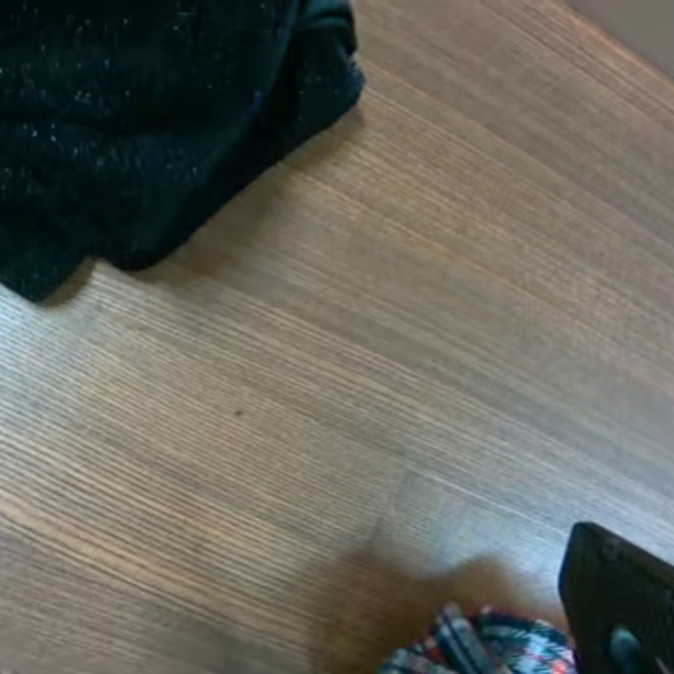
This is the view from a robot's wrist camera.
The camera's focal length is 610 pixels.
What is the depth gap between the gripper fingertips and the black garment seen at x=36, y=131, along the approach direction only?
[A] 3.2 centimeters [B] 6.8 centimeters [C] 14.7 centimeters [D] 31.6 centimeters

C

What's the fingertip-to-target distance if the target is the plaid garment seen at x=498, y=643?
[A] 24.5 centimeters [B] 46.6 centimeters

A

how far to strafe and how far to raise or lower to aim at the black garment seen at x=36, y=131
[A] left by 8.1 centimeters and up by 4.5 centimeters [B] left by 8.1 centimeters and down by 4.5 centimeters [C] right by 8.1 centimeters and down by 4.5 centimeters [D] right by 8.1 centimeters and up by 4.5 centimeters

A

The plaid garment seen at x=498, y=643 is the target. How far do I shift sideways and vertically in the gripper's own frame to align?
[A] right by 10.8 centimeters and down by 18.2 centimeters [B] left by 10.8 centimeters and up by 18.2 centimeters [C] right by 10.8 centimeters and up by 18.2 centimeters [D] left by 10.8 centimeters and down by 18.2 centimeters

A

